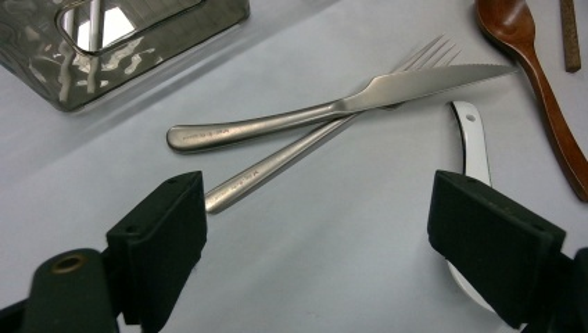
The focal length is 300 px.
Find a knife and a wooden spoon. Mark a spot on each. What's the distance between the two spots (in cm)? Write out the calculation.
Knife: pixel (394, 88), depth ≈ 19.6 cm
Wooden spoon: pixel (505, 17), depth ≈ 22.2 cm
Gap in the image plane ≈ 10.9 cm
Depth gap = 22.2 − 19.6 = 2.6 cm
Straight-line distance = √(gap in the image plane² + depth gap²) = √(10.9² + 2.6²) = 11.2 cm
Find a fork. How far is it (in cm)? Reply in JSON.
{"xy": [431, 57], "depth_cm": 22.6}
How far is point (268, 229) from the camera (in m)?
0.174
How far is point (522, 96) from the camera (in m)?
0.216
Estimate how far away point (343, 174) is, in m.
0.189
